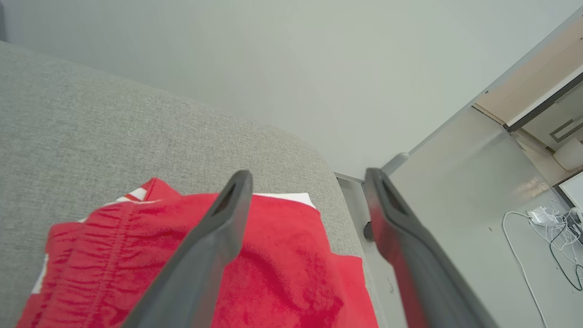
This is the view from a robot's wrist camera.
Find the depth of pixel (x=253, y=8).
Approximately 0.485 metres
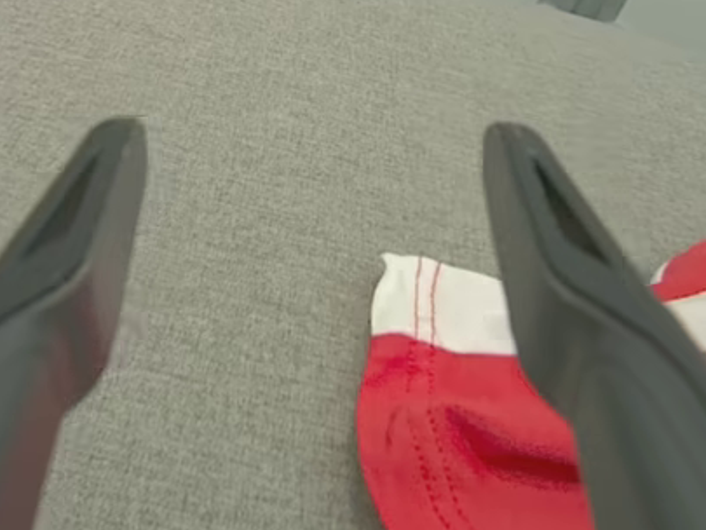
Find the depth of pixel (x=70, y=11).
Approximately 0.308 metres
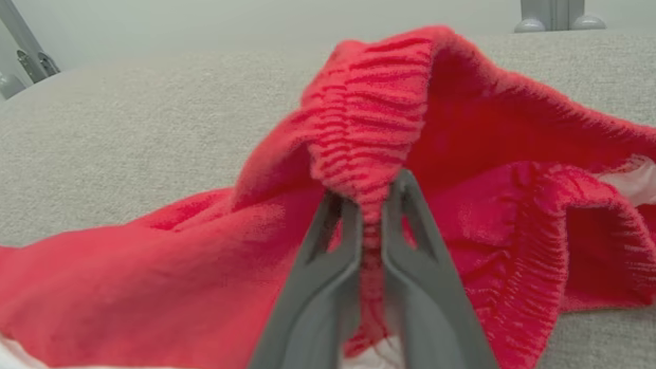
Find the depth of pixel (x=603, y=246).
Approximately 0.165 metres
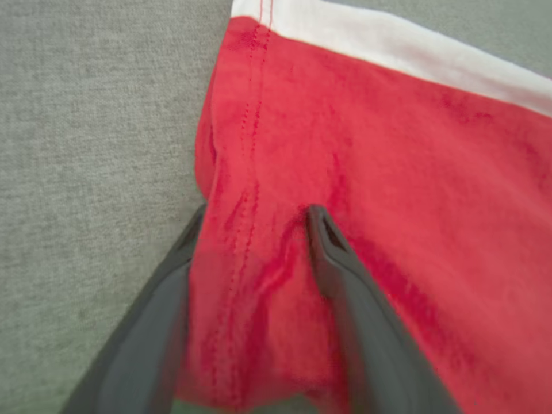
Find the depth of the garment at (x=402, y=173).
Approximately 0.112 metres
